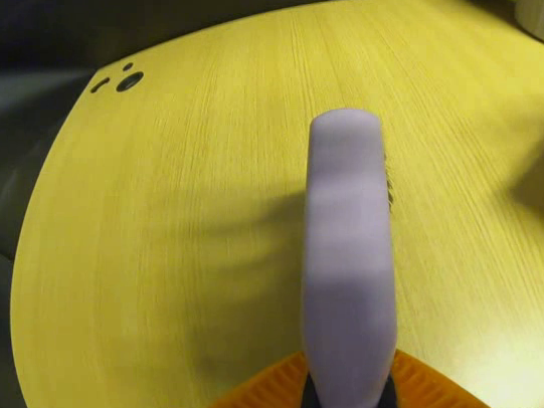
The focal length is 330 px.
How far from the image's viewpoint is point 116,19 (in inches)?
16.31

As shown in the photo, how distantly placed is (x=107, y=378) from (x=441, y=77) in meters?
0.455

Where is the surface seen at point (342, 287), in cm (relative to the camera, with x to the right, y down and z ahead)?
(2.3, 3.2, 10.3)

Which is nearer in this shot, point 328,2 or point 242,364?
point 242,364

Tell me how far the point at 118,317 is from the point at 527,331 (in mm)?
311

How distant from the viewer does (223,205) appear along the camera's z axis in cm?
26.4

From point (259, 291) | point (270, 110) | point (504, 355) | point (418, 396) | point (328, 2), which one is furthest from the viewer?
point (328, 2)

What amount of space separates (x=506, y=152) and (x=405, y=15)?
0.997 feet

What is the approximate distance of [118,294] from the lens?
0.248 m

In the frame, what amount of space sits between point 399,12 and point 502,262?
1.390 feet

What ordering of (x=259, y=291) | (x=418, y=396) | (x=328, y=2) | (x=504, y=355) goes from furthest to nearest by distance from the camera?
(x=328, y=2) > (x=259, y=291) > (x=504, y=355) > (x=418, y=396)

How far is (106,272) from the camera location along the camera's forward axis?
0.262 meters

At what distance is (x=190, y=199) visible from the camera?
278 mm

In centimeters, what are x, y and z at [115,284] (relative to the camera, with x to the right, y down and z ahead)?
(-14.3, 7.8, 25.4)

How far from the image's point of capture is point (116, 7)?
15.32 inches

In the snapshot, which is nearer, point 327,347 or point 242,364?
point 327,347

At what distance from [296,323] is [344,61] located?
0.309m

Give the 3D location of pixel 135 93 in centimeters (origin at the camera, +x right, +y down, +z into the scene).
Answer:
(-20.5, -17.4, 41.0)

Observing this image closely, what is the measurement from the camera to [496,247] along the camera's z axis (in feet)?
0.594

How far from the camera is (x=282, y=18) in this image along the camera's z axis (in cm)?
42.6

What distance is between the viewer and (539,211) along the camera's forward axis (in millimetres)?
181

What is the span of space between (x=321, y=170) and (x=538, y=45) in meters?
0.434

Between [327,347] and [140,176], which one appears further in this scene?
[140,176]
